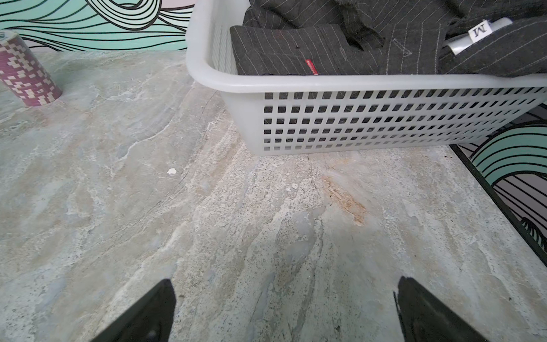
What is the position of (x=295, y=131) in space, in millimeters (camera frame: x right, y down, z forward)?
(20, -33, 194)

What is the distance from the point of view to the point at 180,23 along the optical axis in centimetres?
37.3

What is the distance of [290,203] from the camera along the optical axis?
0.682ft

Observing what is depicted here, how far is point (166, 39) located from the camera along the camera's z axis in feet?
1.269

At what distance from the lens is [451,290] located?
0.165 m

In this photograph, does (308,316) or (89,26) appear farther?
(89,26)

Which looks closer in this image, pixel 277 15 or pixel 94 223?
pixel 94 223

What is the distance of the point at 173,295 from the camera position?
0.098m

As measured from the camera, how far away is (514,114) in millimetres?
206

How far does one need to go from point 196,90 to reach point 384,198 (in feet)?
0.879

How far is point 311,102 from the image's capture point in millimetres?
162

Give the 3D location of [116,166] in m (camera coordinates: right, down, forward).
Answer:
(-0.155, -0.004, 0.231)

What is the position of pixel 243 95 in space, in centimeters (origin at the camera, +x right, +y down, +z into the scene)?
(-1.9, -4.8, 15.0)

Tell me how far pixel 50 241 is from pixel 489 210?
382mm

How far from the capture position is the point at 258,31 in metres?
0.269

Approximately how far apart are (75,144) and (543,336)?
16.87 inches

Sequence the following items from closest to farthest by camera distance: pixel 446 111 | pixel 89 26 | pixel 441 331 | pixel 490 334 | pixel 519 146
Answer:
pixel 441 331 → pixel 490 334 → pixel 446 111 → pixel 519 146 → pixel 89 26

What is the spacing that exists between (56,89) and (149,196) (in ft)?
0.701

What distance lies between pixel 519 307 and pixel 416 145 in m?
0.149

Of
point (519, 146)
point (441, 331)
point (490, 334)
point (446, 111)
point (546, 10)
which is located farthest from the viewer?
point (519, 146)

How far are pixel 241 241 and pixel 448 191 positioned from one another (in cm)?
20.7

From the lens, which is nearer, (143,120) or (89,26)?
(143,120)

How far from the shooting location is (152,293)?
85 millimetres
